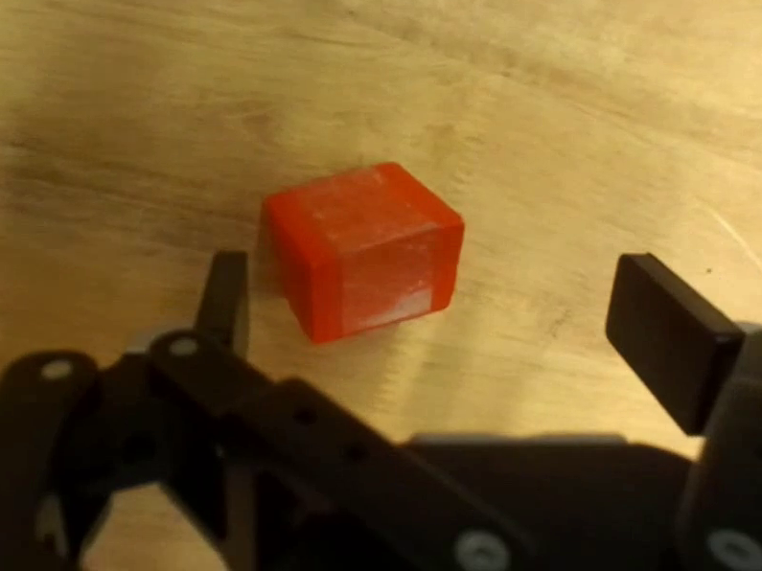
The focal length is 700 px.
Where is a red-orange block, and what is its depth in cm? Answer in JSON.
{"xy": [367, 254], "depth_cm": 16.4}
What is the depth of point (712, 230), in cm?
23.9
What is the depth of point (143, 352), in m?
0.122
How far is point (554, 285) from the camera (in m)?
0.225
